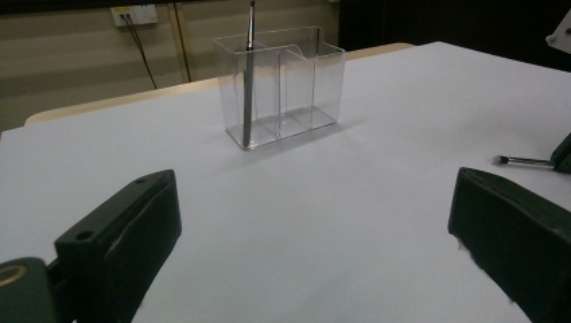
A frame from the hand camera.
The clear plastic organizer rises one hundred millimetres from the table.
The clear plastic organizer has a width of one hundred twenty-nine millimetres.
